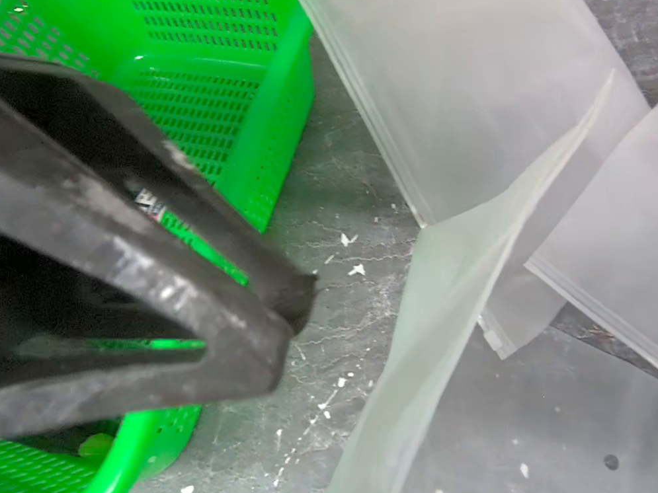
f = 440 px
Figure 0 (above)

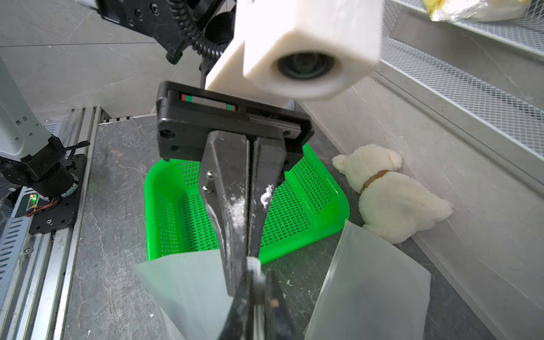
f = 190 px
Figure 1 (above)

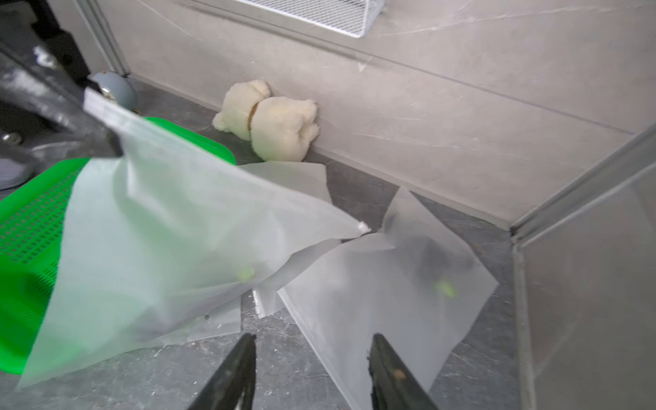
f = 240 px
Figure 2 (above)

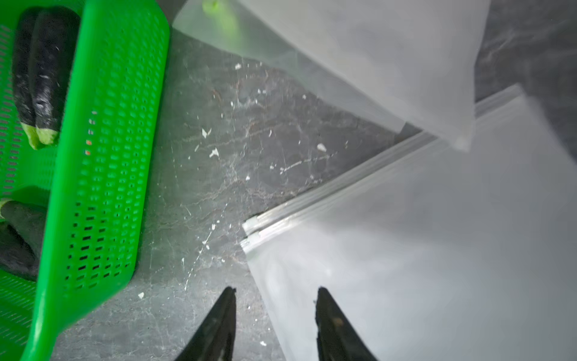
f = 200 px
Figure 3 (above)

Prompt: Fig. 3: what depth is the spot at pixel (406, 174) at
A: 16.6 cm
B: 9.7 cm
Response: A

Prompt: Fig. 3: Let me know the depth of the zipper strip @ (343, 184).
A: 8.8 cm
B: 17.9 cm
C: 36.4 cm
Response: B

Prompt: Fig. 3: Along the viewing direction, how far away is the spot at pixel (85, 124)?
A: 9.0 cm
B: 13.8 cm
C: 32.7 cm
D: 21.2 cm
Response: B

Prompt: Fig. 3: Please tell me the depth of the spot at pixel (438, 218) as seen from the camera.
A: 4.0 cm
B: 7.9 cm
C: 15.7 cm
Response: C

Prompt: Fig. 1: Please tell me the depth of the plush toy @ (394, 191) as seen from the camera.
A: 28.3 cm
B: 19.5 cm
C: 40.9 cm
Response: C

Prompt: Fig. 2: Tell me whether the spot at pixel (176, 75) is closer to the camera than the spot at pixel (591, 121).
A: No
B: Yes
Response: A

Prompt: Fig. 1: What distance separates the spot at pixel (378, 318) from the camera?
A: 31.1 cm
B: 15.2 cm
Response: A

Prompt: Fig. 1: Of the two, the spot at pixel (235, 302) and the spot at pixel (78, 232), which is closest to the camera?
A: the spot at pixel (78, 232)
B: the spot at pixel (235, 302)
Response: B

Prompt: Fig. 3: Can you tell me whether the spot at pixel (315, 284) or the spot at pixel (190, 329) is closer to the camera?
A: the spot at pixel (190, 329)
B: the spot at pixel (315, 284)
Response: B

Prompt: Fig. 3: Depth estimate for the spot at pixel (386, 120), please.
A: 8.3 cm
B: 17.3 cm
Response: B

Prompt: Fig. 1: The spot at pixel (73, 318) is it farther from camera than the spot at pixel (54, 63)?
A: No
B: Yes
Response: A

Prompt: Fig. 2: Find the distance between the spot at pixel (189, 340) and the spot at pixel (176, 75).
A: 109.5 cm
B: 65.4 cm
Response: B

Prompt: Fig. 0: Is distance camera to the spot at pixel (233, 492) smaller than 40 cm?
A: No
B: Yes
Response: B

